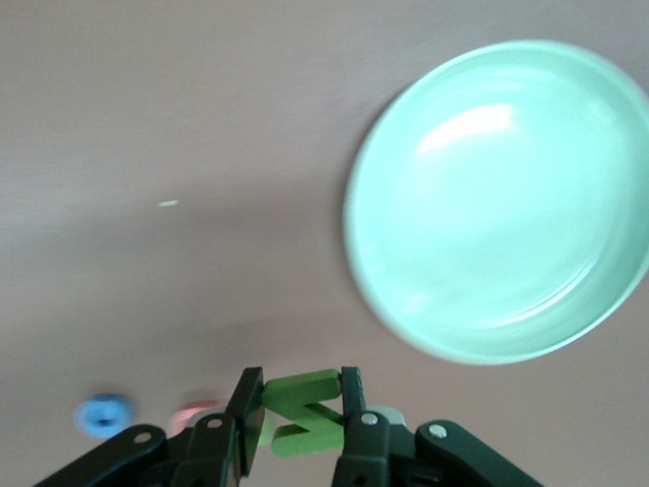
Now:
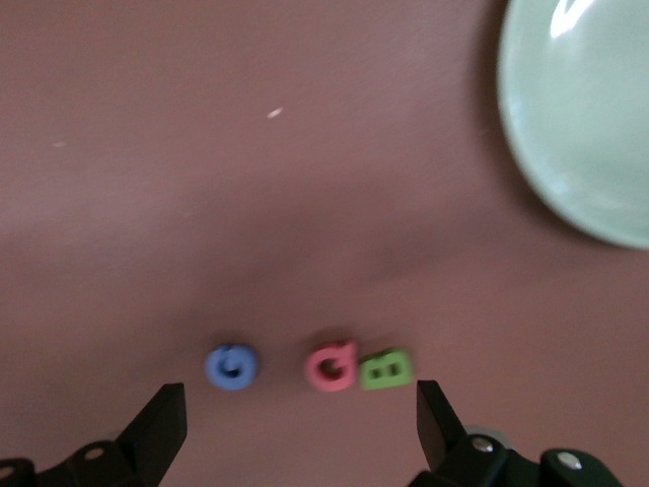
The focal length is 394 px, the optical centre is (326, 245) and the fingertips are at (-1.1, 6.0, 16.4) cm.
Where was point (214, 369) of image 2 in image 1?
[83, 418]
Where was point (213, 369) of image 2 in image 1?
[82, 418]
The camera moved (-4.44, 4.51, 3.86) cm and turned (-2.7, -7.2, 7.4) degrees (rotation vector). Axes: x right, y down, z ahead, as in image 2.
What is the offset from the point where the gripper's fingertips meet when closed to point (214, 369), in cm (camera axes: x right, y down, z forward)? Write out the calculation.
Same point in image 1: (83, 418)
Lens distortion: small
With the camera's turn undone = (83, 418) rotated by (2.7, 7.2, -7.4) degrees = (171, 411)
Shift in x = 171 - 214 = -43 px
Pixels from centre = 171 - 326 = -155 px
Depth = (focal length * move right - pixels from centre * move ahead) / shift = (394 * (-4.44) - (-155) * 3.86) / (-43) = (-1749.36 - (-598.3)) / (-43) = -1151.06 / (-43) = 26.8 cm
Right of the camera = (x - centre x) * depth / focal length = (214 - 326) * 26.8 / 394 = -7.6 cm
Down from the camera = (y - centre y) * depth / focal length = (369 - 245) * 26.8 / 394 = 8.4 cm
Offset = (right, down, depth) - fingertips = (-7.6, 8.4, 26.8) - (-1.1, 6.0, 16.4) = (-6.5, 2.4, 10.4) cm
Would the fingertips close on that exact spot? no
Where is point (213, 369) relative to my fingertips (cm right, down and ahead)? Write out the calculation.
Same point in image 1: (82, 418)
Lens distortion: small
With the camera's turn undone = (82, 418) rotated by (2.7, 7.2, -7.4) degrees = (170, 411)
Shift in x = 170 - 213 = -43 px
Pixels from centre = 170 - 326 = -156 px
Depth = (focal length * move right - pixels from centre * move ahead) / shift = (394 * (-4.44) - (-156) * 3.86) / (-43) = (-1749.36 - (-602.16)) / (-43) = -1147.2 / (-43) = 26.7 cm
Right of the camera: about -7.8 cm
Down from the camera: about 8.5 cm
Offset = (right, down, depth) - fingertips = (-7.8, 8.5, 26.7) - (-1.1, 6.0, 16.4) = (-6.7, 2.5, 10.3) cm
Would the fingertips close on that exact spot? no
